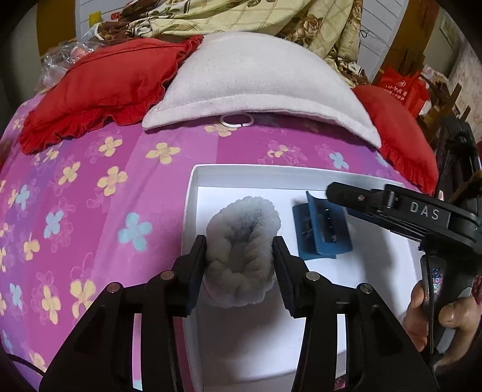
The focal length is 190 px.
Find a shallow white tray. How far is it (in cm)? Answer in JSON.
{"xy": [265, 173], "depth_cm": 18.8}
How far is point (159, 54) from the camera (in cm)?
21.8
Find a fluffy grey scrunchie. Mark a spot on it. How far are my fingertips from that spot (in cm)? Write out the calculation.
Where the fingertips would meet: at (237, 245), depth ≈ 13.1 cm
Fluffy grey scrunchie: at (242, 241), depth ≈ 12.2 cm
Forward = object depth - fingertip depth = 12.2 - 13.1 = -0.9 cm
Right of the fingertips ≈ 0.3 cm
Down from the fingertips ≈ -0.5 cm
Straight-line distance = √(forward² + right² + down²) = √((-0.9)² + 0.3² + (-0.5)²) = 1.1 cm
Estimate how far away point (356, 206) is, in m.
0.128
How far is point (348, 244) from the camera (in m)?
0.155
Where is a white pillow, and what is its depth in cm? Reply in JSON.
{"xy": [256, 81], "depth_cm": 21.9}
